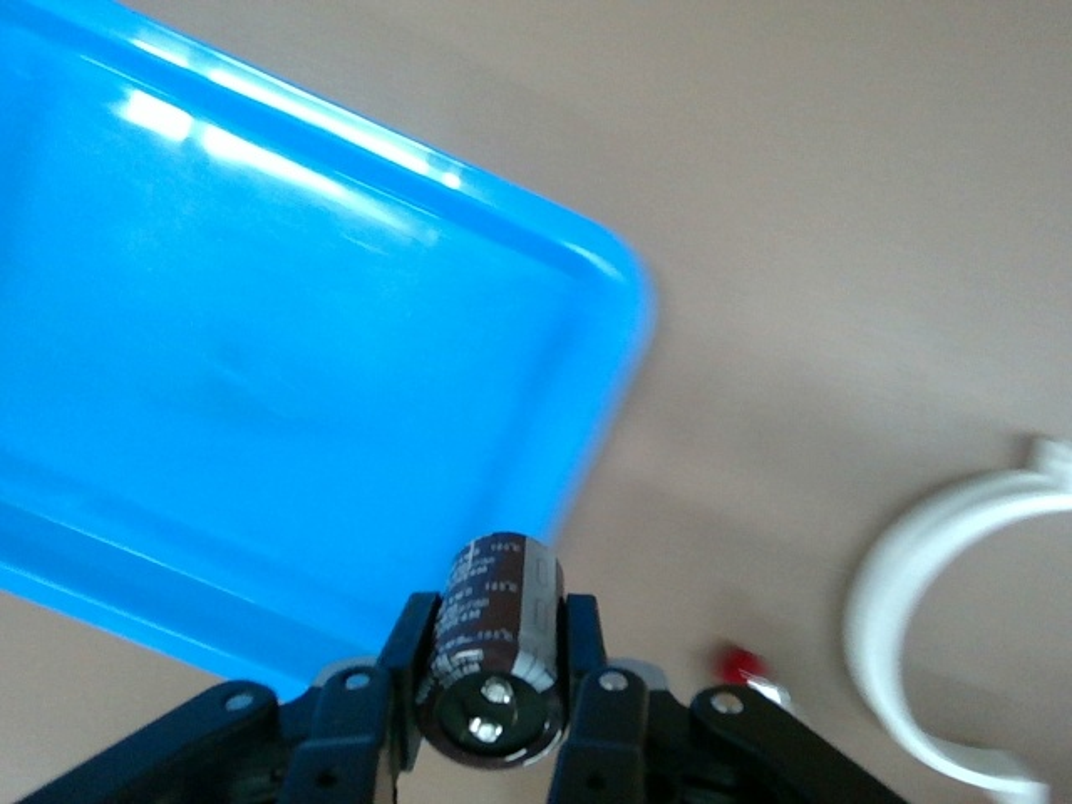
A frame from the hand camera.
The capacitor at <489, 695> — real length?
approx. 50 mm
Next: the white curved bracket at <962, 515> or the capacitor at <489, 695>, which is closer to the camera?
the capacitor
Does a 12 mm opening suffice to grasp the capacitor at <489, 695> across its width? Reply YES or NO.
NO
